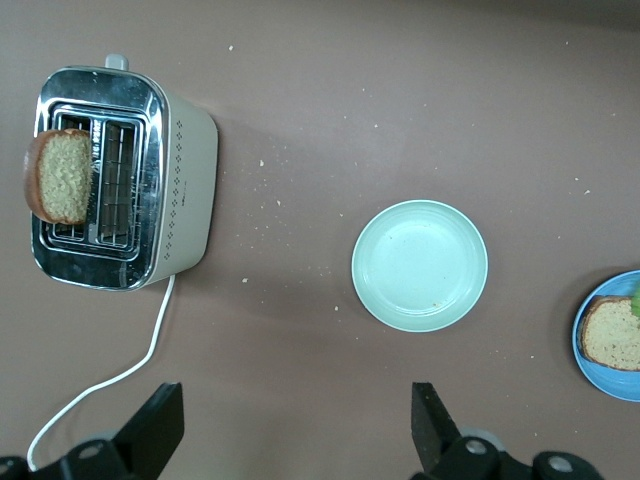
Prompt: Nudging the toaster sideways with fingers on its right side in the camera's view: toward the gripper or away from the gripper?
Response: away from the gripper

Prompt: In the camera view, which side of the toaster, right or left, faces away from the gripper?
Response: left

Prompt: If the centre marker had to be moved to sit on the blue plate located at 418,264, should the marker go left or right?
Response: right

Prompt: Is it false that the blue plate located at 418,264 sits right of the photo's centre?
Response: no

